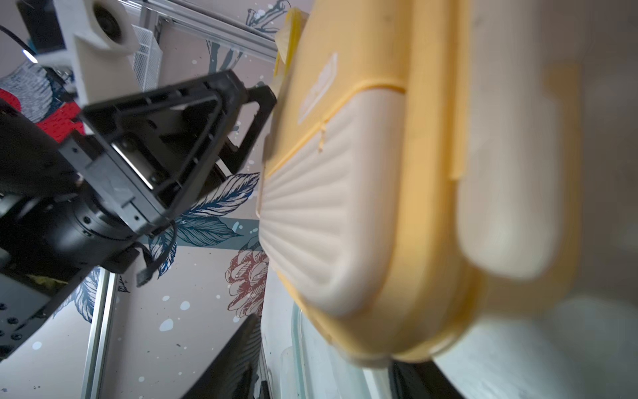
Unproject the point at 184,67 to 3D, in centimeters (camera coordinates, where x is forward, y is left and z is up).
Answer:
(59.0, 35.7, 32.0)

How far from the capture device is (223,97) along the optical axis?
0.12 m

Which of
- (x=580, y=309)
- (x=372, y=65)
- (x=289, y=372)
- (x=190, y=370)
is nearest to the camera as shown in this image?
(x=372, y=65)

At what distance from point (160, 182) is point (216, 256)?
1.872ft

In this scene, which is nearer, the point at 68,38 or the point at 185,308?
the point at 68,38

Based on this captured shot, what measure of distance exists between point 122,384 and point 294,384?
0.58m

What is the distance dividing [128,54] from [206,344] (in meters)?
0.70

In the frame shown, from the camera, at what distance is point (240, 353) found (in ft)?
0.24

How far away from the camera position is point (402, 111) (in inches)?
1.94

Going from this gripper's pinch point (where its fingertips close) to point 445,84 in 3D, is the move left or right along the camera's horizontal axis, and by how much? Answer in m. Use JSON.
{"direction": "right", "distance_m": 0.025}

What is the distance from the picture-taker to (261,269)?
67.8cm

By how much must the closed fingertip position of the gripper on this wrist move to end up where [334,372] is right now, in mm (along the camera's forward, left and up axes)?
(120, -14, -106)

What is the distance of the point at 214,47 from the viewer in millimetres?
610

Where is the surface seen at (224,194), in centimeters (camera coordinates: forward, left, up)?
(63.7, 27.3, 0.9)

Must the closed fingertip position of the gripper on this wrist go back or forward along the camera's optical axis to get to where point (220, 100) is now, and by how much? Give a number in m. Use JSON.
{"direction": "forward", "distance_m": 0.029}

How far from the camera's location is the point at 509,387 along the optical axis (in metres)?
0.09

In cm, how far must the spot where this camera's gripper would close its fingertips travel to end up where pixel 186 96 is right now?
13.0

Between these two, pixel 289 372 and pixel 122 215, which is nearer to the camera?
pixel 122 215

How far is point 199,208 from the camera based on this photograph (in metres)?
0.62

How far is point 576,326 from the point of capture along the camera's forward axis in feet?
0.25

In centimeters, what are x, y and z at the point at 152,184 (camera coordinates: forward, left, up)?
(12.5, 9.4, 0.7)

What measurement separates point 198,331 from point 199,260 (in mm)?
187

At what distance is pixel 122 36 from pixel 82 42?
2.6 cm

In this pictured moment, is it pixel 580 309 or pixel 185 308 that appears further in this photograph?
pixel 185 308

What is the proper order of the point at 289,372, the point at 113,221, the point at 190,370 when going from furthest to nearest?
the point at 190,370, the point at 289,372, the point at 113,221

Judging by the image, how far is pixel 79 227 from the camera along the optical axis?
0.17 m

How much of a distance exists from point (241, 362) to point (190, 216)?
0.63 metres
